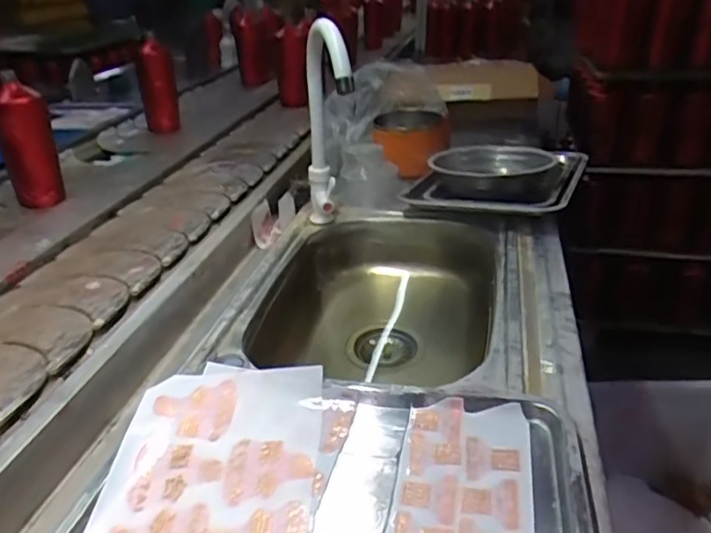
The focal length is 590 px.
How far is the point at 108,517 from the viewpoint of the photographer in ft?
1.53

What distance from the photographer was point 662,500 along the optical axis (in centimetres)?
128.8

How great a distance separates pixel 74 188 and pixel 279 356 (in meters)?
0.49

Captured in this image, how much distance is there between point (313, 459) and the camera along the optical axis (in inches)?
20.24

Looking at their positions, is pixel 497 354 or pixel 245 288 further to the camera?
pixel 245 288

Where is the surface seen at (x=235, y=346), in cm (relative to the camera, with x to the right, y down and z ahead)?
(-13.8, 9.3, 68.0)

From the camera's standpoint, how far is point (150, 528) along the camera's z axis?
462mm

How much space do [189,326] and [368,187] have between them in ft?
1.31

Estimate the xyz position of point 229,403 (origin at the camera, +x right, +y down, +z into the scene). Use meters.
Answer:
(-0.122, 0.132, 0.569)

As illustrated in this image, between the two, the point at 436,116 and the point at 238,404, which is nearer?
the point at 238,404

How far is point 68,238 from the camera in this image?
879mm

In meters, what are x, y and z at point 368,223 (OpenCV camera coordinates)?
(0.022, -0.072, 1.002)

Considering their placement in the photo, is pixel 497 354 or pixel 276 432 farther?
pixel 497 354

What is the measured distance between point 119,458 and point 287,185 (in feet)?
2.02

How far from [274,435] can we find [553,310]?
369 millimetres

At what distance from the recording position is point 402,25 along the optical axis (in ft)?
7.97

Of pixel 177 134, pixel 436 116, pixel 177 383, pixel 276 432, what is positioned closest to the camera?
pixel 276 432

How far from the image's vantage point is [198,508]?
477mm

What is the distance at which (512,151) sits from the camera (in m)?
1.11

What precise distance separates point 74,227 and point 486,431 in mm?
693

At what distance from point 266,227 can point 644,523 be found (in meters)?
0.97

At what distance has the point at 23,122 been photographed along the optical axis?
3.135 feet

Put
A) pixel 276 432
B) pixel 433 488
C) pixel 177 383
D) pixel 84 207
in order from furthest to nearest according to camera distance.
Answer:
pixel 84 207 > pixel 177 383 > pixel 276 432 > pixel 433 488
